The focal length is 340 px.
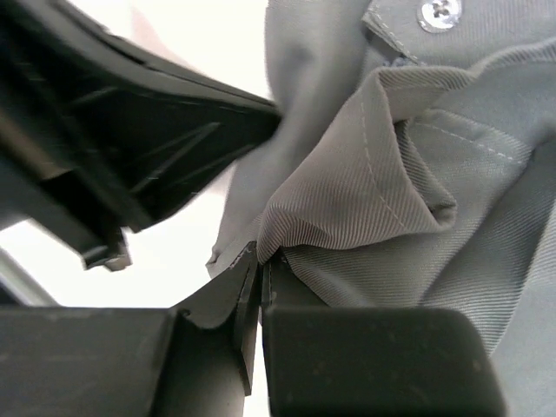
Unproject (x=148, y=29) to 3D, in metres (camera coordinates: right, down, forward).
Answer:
(-0.072, -0.102, 0.185)

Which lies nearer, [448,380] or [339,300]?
[448,380]

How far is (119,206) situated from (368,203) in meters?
0.103

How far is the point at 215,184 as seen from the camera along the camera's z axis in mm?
209

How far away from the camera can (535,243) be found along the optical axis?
11.5cm

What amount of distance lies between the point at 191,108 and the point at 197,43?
0.206 ft

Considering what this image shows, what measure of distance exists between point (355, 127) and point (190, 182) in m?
0.078

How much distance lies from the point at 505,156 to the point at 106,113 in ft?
0.471

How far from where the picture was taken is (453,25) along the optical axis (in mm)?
110

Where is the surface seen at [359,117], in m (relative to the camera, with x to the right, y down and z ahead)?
(0.028, -0.034, 0.120)

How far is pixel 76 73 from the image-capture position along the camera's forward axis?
112 mm

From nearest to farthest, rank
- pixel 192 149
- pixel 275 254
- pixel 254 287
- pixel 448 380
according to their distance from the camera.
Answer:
pixel 448 380, pixel 254 287, pixel 275 254, pixel 192 149

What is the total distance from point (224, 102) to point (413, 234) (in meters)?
0.094

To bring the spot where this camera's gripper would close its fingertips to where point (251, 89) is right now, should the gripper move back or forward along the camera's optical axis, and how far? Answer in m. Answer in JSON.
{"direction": "forward", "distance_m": 0.028}

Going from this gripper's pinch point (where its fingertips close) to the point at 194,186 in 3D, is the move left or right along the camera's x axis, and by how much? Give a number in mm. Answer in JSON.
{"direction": "left", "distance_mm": 33}

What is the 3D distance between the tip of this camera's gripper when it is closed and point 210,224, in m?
0.083

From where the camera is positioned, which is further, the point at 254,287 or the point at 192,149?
the point at 192,149

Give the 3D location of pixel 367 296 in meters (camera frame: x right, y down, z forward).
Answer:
(0.036, 0.034, 0.138)

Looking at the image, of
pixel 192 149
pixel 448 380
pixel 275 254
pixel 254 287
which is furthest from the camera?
pixel 192 149

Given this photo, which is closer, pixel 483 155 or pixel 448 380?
pixel 448 380

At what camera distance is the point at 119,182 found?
142 mm

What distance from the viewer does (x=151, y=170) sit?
147 mm

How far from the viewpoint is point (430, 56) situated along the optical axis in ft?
0.380

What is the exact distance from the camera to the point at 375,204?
0.125 meters

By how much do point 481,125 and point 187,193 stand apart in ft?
0.397

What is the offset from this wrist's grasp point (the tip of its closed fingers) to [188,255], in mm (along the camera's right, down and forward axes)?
(-58, 13, 92)

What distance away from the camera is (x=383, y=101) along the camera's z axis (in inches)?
4.39
